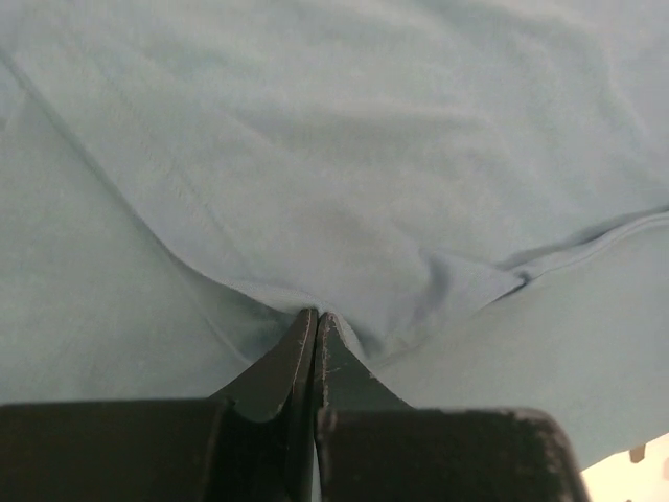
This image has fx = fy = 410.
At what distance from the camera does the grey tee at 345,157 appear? The depth is 18.8 cm.
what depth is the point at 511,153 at 21.5 cm or so.
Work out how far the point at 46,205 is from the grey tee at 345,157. It comes to 12.2 cm.
